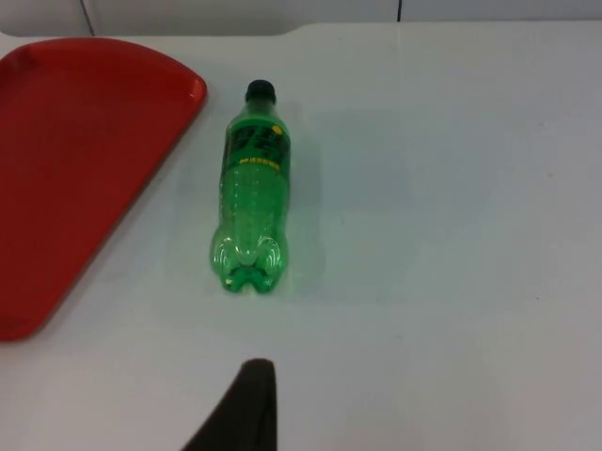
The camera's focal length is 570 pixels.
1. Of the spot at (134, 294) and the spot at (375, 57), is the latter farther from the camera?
Yes.
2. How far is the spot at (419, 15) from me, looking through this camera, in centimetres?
72
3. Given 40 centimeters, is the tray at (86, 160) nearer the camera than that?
No.
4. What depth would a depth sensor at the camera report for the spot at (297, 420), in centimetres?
40
